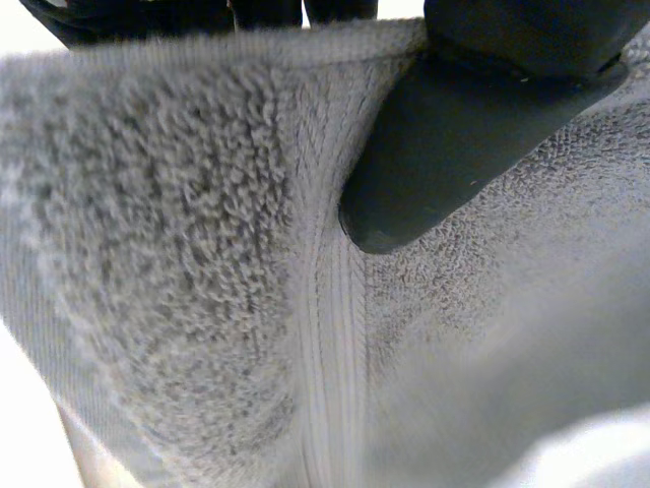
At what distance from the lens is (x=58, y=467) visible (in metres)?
0.521

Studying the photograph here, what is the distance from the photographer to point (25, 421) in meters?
0.495

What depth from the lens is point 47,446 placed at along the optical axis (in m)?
0.513

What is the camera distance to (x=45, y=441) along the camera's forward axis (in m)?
0.512

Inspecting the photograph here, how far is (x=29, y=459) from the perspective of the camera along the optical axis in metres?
0.480

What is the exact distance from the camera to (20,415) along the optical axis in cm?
48.9
